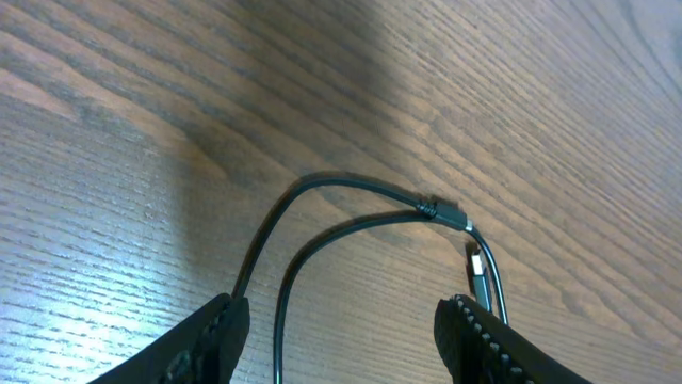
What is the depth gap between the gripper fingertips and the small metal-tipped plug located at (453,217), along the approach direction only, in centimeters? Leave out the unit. 10.5
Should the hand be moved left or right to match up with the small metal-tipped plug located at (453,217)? right
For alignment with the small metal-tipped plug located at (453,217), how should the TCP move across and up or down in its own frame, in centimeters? 6.5 to the right / 3.0 down
